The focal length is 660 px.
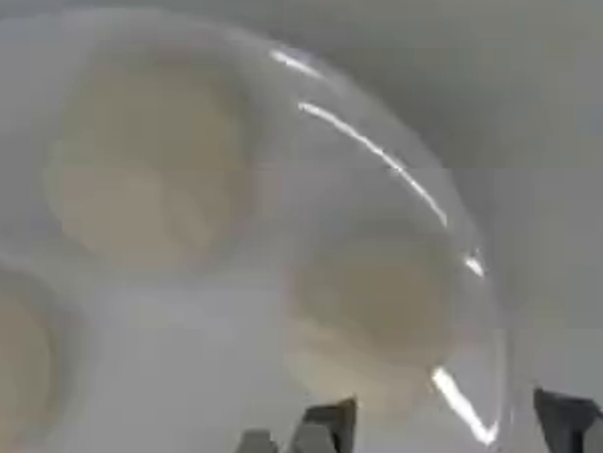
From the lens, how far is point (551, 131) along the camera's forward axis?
1.044ft

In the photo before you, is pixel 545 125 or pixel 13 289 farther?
pixel 545 125

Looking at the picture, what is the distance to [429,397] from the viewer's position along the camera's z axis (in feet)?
1.006

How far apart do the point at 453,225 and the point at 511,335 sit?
65mm

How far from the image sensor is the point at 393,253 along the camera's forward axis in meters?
0.303

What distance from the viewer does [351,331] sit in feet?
0.990

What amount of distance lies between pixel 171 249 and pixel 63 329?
0.053 metres

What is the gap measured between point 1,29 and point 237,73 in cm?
8.8

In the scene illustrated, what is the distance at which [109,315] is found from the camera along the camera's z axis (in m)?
0.289

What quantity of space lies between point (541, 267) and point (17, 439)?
0.246 m

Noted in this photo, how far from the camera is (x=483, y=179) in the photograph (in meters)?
0.313

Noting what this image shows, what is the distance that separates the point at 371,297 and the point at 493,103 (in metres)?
0.113

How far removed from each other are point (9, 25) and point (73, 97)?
0.033 meters

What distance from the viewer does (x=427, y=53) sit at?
31.0cm

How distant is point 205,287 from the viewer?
294mm

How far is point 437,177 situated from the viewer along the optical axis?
0.978 feet

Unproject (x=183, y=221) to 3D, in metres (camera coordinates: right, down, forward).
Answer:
(-0.048, -0.002, 0.292)

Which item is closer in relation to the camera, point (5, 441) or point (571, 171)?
point (5, 441)

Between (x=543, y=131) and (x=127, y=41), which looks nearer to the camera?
(x=127, y=41)

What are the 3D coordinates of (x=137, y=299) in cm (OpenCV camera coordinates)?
(-6.7, 3.1, 29.0)

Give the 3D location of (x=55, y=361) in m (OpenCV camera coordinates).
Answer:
(-0.098, 0.056, 0.285)
